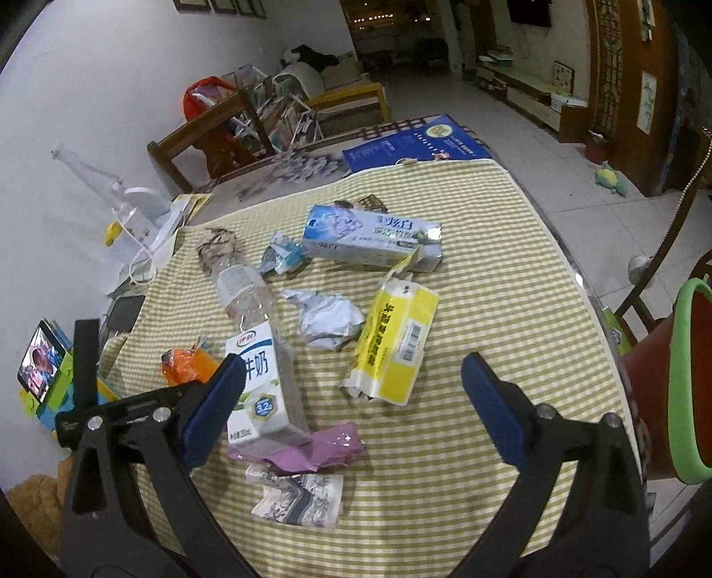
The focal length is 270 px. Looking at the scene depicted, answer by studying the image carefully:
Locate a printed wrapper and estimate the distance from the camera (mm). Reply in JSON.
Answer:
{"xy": [299, 497], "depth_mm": 167}

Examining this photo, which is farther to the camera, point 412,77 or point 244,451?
point 412,77

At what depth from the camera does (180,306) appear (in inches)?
15.43

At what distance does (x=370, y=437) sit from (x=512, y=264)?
24.2cm

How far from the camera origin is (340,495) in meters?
0.15

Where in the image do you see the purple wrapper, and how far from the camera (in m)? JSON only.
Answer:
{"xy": [309, 448], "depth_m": 0.176}

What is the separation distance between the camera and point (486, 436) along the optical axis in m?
0.19

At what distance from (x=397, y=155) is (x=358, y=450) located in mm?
476

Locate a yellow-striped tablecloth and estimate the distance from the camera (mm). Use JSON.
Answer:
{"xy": [490, 311], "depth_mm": 258}

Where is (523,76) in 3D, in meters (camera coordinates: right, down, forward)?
(1.838, -2.196, 1.910)

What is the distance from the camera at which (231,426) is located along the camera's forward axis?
165 mm

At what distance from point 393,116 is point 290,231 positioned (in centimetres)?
270.2

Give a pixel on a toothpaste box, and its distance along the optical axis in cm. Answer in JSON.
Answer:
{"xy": [374, 240], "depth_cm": 27.9}

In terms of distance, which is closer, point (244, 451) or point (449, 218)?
point (244, 451)

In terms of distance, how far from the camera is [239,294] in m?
0.29

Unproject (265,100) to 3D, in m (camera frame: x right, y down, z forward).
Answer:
(-0.511, -1.029, 1.274)

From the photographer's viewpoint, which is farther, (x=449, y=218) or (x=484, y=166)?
(x=484, y=166)

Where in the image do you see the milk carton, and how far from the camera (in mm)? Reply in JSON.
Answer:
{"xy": [258, 386], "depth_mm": 187}

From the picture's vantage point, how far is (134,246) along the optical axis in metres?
0.49

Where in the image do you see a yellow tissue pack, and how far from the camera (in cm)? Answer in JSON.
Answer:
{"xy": [397, 343], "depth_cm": 23.8}

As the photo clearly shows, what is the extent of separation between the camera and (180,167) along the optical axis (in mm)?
775

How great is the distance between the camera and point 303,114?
1.57m

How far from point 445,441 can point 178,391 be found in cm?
24.4
